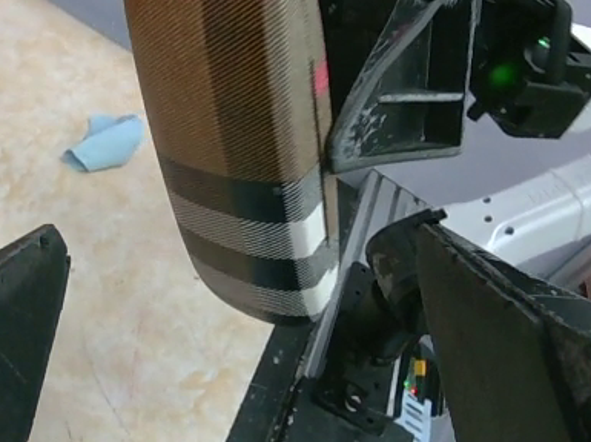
<question>Sideways distance, fingertips to the brown plaid case near (x=221, y=5)?</question>
<answer>Best guess: 6 mm left.</answer>
<question>How far in front of the end effector tip, along its axis, is the brown plaid case near (x=221, y=5)?</question>
<answer>That'd be 59 mm.</answer>
